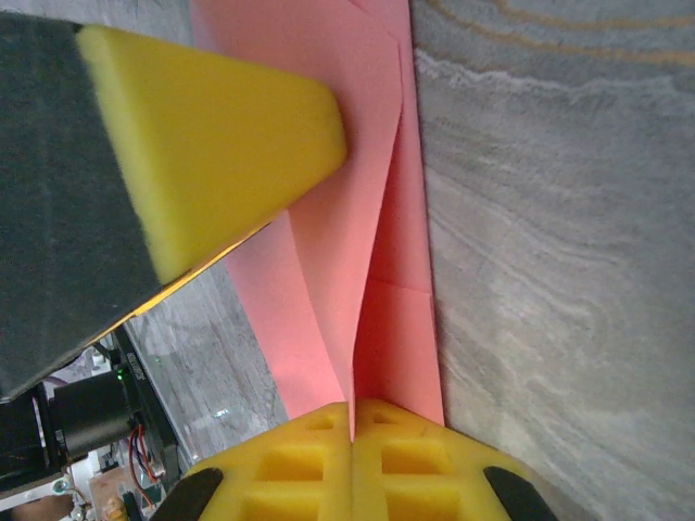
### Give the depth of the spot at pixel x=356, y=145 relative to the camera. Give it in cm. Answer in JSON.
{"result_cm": 8.0}

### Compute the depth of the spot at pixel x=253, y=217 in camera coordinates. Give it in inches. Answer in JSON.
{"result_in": 2.6}

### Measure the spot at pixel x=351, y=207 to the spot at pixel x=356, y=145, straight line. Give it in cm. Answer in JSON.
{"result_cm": 1.2}

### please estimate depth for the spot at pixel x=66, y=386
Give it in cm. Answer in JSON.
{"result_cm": 35.8}

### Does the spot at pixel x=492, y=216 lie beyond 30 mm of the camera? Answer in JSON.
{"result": true}

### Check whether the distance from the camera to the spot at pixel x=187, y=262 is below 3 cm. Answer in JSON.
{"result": false}

